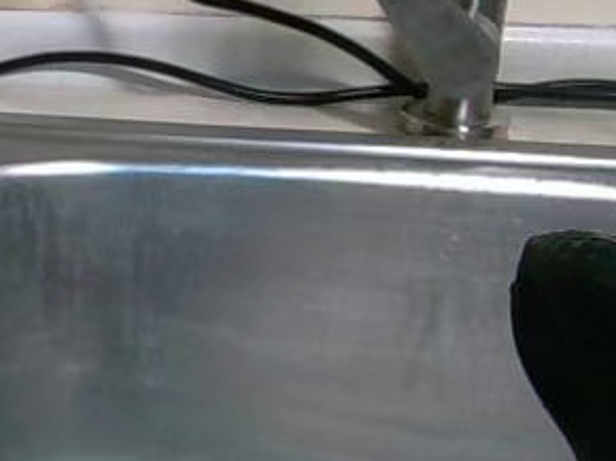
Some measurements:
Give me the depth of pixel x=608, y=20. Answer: Approximately 417 mm.
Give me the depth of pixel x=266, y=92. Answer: Approximately 400 mm.
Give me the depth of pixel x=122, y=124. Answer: Approximately 355 mm.
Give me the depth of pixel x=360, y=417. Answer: Approximately 375 mm.
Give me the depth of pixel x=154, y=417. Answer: Approximately 371 mm.
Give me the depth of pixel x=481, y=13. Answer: Approximately 346 mm.
